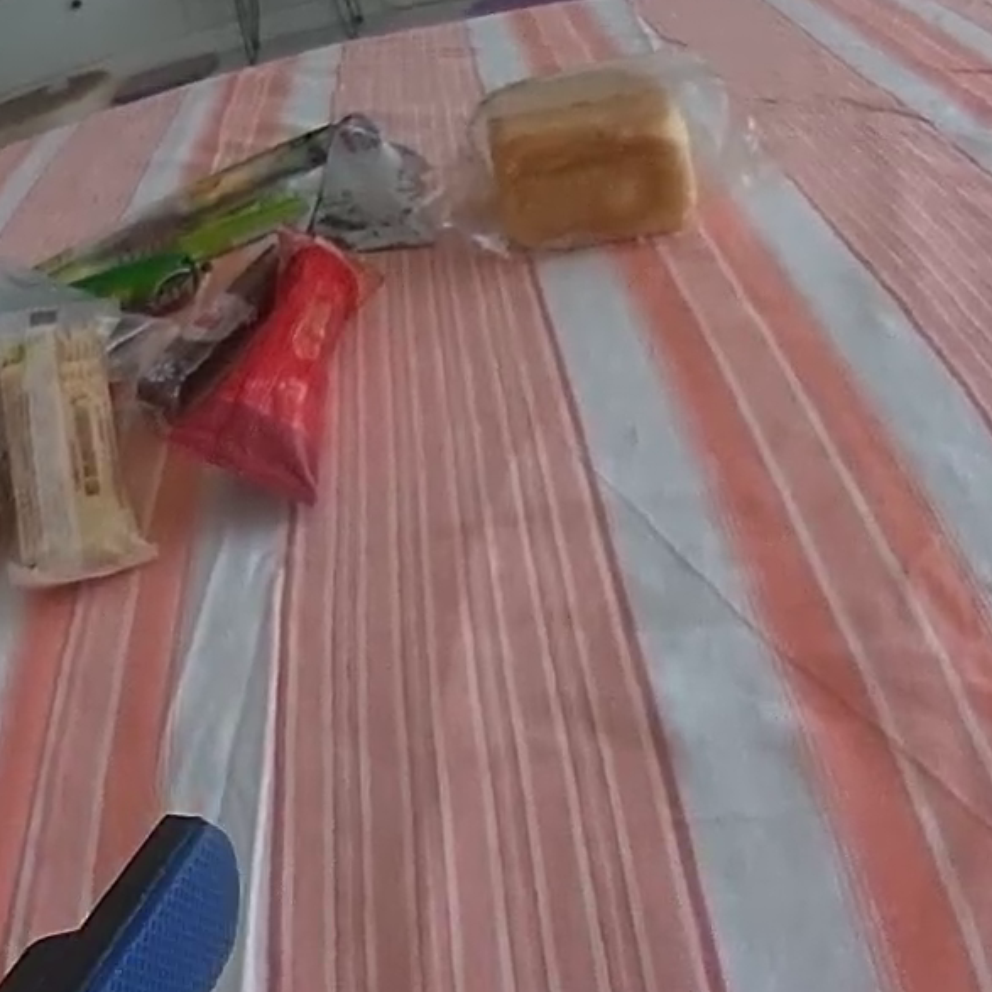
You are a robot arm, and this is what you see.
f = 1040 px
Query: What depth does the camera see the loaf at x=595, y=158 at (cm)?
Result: About 34.1 centimetres from the camera.
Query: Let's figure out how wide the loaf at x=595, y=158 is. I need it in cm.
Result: I'd say 6.9 centimetres.
